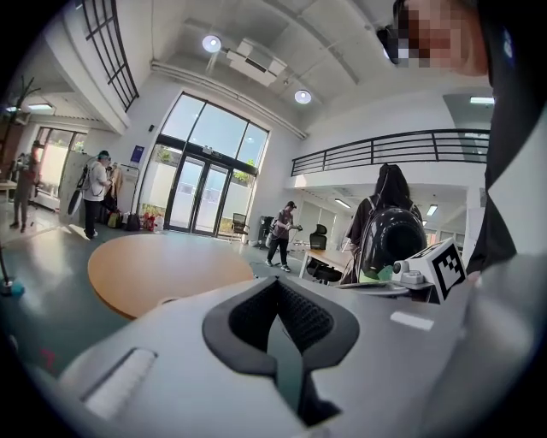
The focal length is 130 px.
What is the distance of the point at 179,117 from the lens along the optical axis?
2930 mm

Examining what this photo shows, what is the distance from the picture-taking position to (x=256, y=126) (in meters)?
4.410

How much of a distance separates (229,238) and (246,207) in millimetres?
1257

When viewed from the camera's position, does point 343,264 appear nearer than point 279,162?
Yes

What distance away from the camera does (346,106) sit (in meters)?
3.242

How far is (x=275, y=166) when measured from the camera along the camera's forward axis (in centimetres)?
470.8

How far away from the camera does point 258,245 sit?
435.3cm

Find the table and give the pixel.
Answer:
(155,269)

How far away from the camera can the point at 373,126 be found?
2.604 m

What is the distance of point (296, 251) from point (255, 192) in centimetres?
273.5

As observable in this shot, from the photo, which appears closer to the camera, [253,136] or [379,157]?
[379,157]

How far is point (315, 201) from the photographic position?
6.050 meters

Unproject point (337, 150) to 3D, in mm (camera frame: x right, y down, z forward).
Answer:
(1921, -1990, 3511)

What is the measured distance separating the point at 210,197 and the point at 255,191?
1500mm

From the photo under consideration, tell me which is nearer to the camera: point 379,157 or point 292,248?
point 379,157

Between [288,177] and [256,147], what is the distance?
1687 mm

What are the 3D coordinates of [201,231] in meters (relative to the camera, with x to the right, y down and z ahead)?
(-2.371, 0.514, 3.821)

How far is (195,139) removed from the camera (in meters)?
3.343
